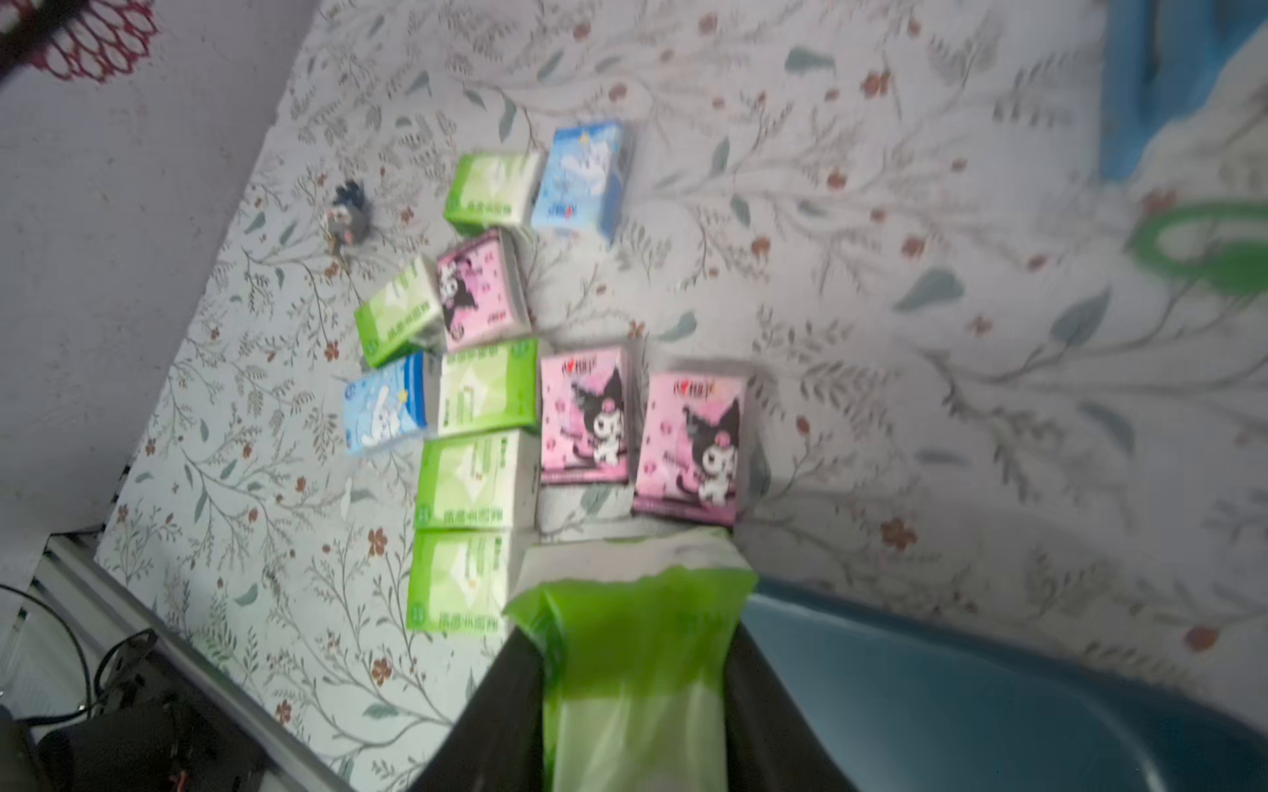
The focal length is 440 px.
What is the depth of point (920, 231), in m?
0.23
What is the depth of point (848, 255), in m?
0.24
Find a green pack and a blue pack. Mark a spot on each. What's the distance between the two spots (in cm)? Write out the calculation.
Green pack: at (477, 471), depth ≈ 26.5 cm
Blue pack: at (588, 166), depth ≈ 29.1 cm
Offset in the image plane ≈ 19.2 cm
Depth offset = 29.1 - 26.5 = 2.6 cm
Straight-line distance = √(offset in the image plane² + depth offset²) = √(19.2² + 2.6²) = 19.4 cm
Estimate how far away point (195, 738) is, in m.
0.32
